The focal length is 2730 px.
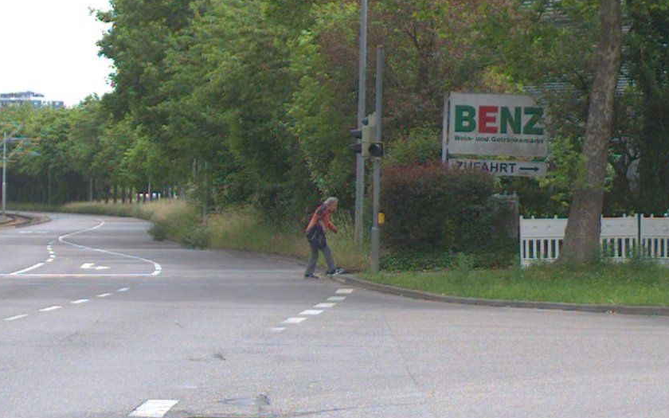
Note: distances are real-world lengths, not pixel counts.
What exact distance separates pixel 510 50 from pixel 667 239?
18.3ft

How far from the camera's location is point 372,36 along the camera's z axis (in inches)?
2465

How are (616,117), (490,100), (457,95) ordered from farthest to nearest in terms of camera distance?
(457,95) > (490,100) > (616,117)

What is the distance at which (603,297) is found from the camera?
39.5 meters

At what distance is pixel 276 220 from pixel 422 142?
20990mm

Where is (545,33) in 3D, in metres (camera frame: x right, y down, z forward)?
(4.07, -3.35, 52.58)

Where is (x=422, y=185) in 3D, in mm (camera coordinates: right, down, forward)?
(1727, -456, 53371)

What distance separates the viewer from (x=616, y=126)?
153ft

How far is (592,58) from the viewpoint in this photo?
55.7m

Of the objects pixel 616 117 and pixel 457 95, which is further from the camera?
pixel 457 95

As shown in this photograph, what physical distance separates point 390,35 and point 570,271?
1267 centimetres

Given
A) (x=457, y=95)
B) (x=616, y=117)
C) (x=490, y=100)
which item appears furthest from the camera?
(x=457, y=95)

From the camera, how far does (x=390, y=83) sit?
193 feet

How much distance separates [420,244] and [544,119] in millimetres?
3952

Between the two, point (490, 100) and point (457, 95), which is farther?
point (457, 95)

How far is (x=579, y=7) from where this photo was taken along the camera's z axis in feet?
166

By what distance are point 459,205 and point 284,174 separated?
86.2ft

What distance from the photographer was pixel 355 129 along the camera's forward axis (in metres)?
59.0

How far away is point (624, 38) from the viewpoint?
46.7 m

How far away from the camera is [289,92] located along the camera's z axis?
7000 cm

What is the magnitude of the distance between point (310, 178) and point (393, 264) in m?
26.5

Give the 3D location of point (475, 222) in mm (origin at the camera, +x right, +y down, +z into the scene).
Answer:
(2790, 267, 53768)
